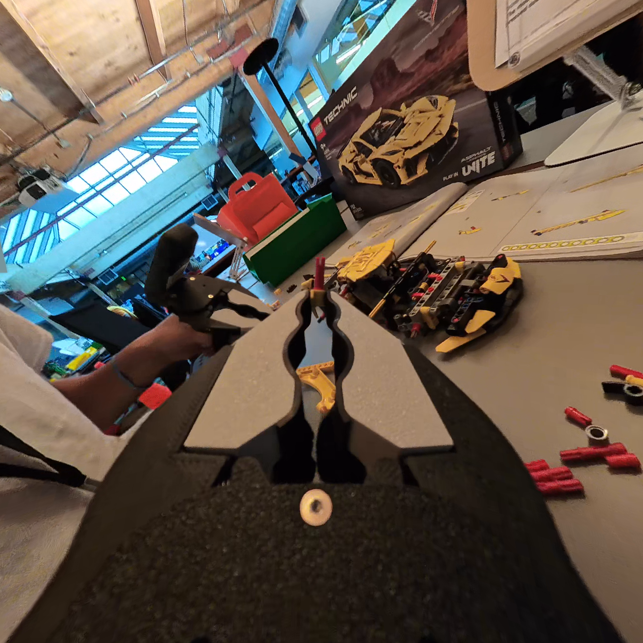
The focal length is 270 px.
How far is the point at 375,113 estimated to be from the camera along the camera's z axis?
518 millimetres

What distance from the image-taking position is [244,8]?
3.983 metres

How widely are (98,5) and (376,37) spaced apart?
11.398 feet

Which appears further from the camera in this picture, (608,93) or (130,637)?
(608,93)

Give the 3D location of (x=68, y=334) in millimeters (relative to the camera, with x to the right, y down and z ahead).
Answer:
(-4510, 230, 4808)

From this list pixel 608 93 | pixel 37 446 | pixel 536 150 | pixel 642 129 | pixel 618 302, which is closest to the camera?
pixel 618 302

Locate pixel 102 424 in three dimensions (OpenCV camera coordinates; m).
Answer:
(-0.306, 0.143, 0.376)

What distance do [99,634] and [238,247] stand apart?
1331mm

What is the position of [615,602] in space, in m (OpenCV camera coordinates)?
(0.104, 0.099, 0.095)

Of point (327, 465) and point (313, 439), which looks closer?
point (327, 465)

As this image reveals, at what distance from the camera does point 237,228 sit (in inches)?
46.81

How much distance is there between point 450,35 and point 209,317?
0.508 m

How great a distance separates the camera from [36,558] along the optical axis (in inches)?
7.69

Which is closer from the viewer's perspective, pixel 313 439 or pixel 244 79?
pixel 313 439

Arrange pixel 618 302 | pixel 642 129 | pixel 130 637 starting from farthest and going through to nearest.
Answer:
pixel 642 129 > pixel 618 302 > pixel 130 637

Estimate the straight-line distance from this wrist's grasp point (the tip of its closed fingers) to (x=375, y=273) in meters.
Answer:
0.180

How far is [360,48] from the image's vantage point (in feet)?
14.364

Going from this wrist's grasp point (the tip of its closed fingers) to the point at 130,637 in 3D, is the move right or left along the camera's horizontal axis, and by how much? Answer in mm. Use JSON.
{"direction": "left", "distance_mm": 25}

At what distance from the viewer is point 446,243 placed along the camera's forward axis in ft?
1.142

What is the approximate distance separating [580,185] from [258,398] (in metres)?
0.398

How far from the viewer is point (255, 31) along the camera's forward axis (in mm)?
4437

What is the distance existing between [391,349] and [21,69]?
16.921 ft

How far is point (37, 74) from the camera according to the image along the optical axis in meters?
3.107

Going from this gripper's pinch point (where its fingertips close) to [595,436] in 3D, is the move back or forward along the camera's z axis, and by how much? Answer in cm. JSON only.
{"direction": "back", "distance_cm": 2.2}

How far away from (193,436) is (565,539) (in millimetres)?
154

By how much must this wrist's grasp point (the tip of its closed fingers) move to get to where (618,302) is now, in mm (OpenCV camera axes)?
(192, 3, 21)

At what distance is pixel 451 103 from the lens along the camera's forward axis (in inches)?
16.69
